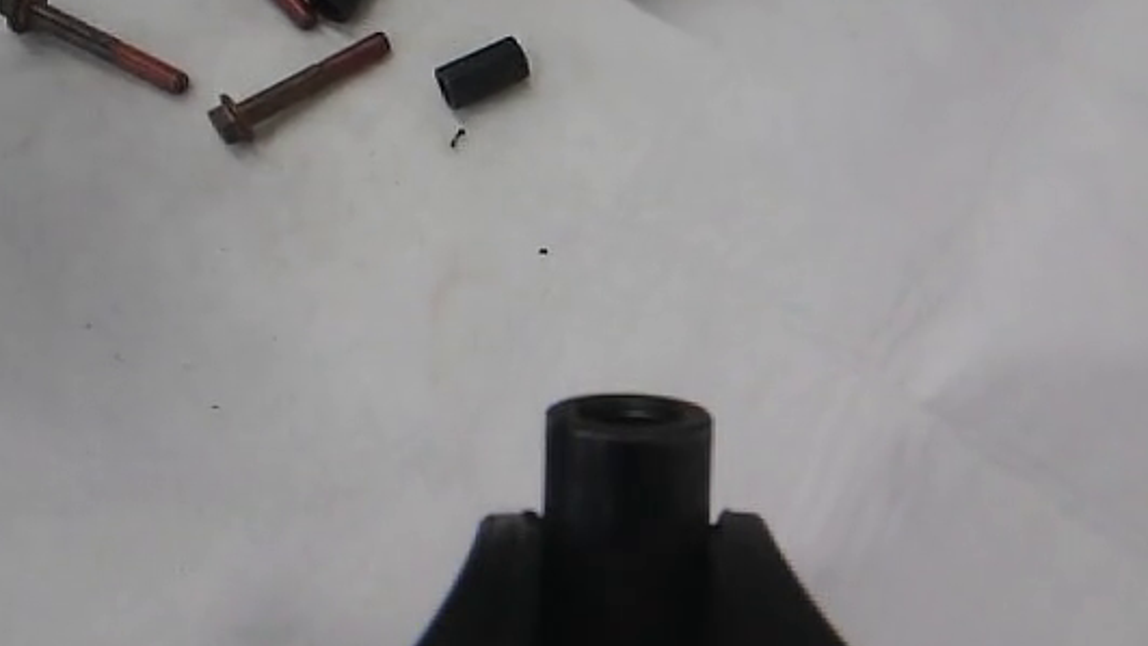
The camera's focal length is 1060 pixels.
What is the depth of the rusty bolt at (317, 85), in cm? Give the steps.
True size ≈ 6.9 cm
Edges: (214, 128), (384, 59)
Size in the image = sqrt((384 - 214)^2 + (128 - 59)^2) = 183 px
Distance = focal length * true size / size in the image = 1060 * 6.9 / 183 = 40.0 cm
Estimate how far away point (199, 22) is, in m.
0.41
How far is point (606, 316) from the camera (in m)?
0.40
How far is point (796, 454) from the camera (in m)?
0.39
